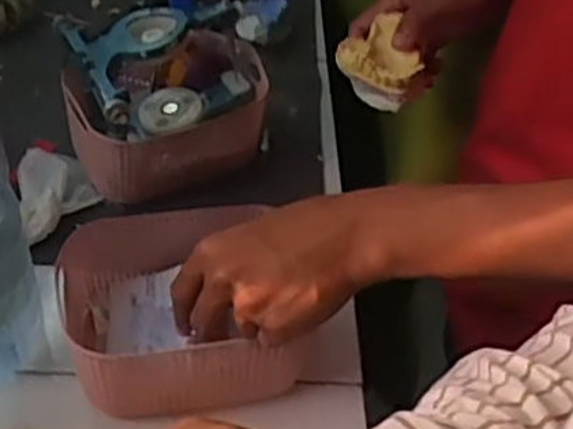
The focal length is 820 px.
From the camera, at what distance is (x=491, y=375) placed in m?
0.32

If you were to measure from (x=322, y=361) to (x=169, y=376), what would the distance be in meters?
0.12

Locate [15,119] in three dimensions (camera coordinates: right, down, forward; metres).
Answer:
(-0.267, -0.094, 0.789)

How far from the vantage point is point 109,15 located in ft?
2.96

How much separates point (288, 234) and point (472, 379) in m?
0.17

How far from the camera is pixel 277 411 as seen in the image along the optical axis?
58.3cm

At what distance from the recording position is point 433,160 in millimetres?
754

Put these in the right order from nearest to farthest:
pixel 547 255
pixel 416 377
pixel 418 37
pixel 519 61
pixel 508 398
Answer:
1. pixel 508 398
2. pixel 547 255
3. pixel 519 61
4. pixel 418 37
5. pixel 416 377

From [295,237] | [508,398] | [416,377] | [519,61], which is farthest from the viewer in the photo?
[416,377]

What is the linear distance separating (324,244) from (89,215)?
0.29 m

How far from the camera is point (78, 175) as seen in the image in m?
0.70

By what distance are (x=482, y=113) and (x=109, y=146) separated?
281 mm

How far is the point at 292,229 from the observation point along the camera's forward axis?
0.47 m

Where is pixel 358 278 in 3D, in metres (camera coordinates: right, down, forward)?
(0.039, 0.035, 0.461)

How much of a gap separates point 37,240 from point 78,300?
0.254ft

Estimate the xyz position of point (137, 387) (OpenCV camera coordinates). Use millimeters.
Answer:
(-95, 109, 524)

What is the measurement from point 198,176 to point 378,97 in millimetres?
166

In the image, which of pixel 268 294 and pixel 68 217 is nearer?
pixel 268 294

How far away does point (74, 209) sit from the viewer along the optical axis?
67.7cm

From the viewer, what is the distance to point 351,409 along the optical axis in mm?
595

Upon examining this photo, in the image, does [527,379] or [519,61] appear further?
[519,61]

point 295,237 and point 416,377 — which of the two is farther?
point 416,377

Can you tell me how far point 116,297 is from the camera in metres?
0.60
